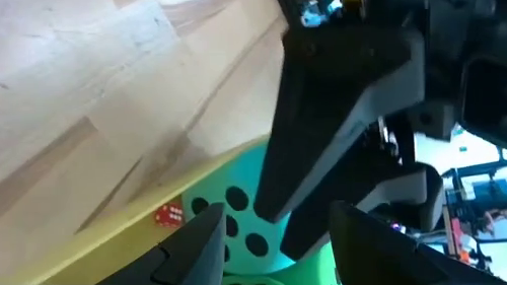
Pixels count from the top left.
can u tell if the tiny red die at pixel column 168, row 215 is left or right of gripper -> Left.
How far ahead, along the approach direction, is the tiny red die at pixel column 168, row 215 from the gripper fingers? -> 0.107 metres.
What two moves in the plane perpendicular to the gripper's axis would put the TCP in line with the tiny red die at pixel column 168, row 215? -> Left: 0.068 metres, down: 0.056 metres.
